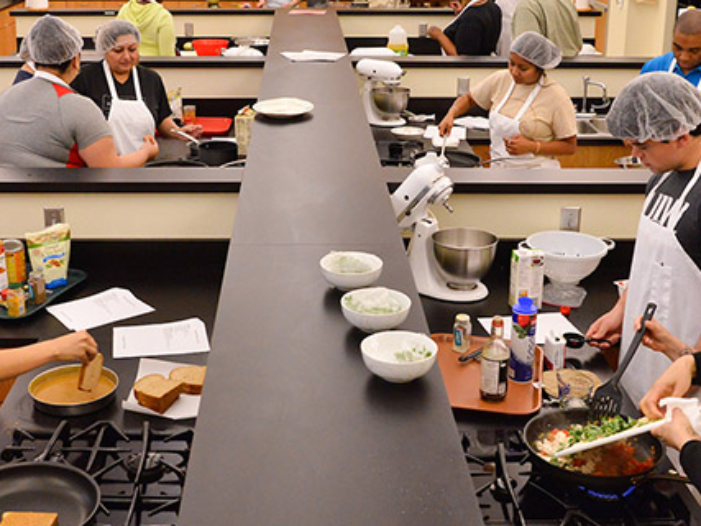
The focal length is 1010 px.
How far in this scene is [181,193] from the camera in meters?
3.44

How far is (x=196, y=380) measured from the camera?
262 cm

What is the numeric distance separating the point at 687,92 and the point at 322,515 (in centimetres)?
161

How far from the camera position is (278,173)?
324 cm

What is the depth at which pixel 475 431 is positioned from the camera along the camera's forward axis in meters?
2.50

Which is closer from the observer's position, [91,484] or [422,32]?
[91,484]

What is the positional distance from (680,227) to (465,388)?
2.24 ft

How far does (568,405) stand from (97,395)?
120 cm

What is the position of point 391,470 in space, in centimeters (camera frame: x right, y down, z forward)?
(7, 35, 172)

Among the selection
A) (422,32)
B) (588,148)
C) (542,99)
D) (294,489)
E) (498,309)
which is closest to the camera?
(294,489)

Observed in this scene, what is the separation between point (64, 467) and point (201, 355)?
0.79 m

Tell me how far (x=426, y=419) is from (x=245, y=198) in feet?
4.30

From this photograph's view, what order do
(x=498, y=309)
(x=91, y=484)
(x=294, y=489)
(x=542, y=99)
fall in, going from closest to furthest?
(x=294, y=489)
(x=91, y=484)
(x=498, y=309)
(x=542, y=99)

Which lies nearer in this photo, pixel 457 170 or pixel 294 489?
pixel 294 489

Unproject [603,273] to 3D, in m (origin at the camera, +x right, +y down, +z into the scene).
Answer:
(0.87, 0.04, 3.50)

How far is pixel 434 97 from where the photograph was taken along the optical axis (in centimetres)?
610

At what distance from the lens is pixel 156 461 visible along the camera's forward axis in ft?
7.49

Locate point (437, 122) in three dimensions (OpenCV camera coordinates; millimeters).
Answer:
(508, -822, 5940)

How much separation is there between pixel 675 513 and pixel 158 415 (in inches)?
48.9

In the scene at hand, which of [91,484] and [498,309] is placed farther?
[498,309]

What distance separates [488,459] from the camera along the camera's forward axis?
7.66 ft

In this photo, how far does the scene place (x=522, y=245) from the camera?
3303 mm

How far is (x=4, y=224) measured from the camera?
347 cm
